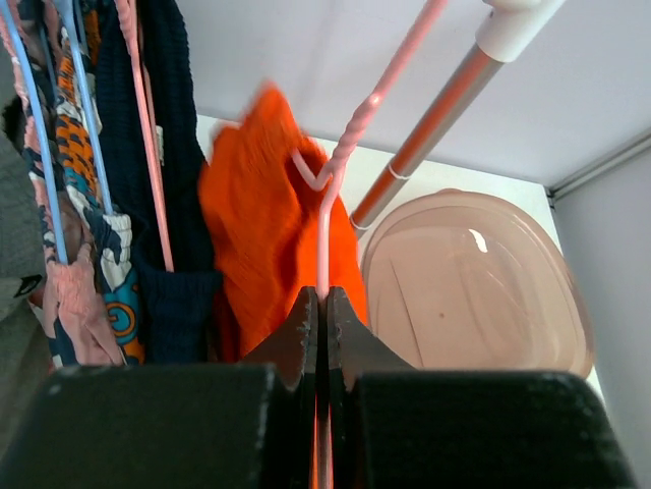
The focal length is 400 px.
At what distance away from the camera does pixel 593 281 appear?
880 mm

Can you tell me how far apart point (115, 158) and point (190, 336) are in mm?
121

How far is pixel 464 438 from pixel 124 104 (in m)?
0.29

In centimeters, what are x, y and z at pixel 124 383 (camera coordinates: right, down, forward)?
(-1.7, 1.1, 3.3)

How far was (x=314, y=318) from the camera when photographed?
0.358 ft

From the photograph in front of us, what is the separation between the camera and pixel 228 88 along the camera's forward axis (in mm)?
637

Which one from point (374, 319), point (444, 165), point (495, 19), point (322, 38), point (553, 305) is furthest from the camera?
point (444, 165)

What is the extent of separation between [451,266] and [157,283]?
0.63 m

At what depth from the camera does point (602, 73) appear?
637 mm

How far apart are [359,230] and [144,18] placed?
0.25 metres

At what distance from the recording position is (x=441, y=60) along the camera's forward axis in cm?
60.0

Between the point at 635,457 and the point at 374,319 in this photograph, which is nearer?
the point at 374,319

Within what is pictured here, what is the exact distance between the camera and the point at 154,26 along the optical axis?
29.4 centimetres

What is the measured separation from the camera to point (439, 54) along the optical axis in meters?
0.59

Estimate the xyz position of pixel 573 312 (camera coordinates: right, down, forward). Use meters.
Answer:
(0.429, 0.113, 0.692)

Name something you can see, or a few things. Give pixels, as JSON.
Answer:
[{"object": "pink wire hanger", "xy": [336, 173]}, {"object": "navy garment", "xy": [167, 153]}]

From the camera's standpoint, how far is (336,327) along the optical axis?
10.0cm

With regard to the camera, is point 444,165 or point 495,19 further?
point 444,165
